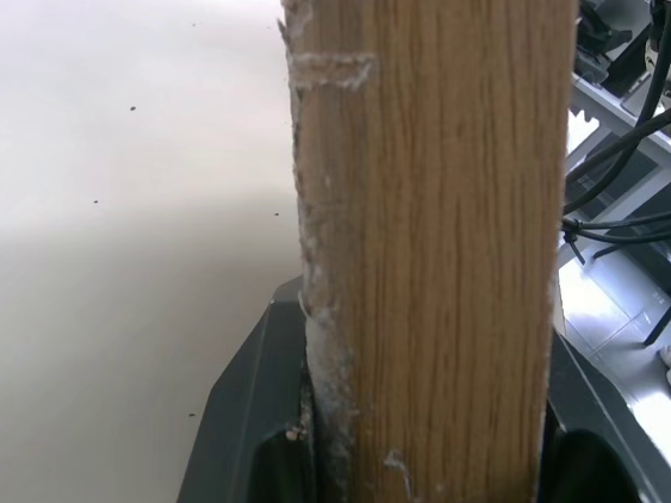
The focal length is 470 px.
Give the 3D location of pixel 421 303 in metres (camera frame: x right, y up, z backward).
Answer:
(0.011, -0.007, -0.059)

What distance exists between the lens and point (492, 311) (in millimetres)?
60

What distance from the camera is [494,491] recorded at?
6.2cm

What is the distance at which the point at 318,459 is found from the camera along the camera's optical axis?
0.06 meters

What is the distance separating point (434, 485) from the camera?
0.06 m

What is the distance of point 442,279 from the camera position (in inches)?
2.34

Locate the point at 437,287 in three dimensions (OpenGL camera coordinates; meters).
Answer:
(0.013, -0.005, -0.059)

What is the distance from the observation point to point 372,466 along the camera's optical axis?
0.06 m

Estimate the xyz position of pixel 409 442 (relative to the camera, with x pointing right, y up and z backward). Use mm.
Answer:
(10, -25, -60)

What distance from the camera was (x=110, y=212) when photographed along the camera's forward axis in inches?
6.33

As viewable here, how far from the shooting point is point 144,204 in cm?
17.0

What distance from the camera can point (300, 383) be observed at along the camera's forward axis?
2.59 inches
